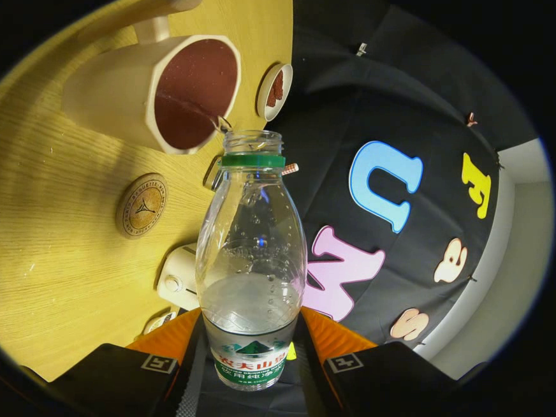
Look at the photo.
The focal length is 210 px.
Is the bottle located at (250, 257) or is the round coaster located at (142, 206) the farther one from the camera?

round coaster

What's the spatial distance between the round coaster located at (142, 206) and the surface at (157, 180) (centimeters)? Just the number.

4.4

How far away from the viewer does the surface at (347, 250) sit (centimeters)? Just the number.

64.9

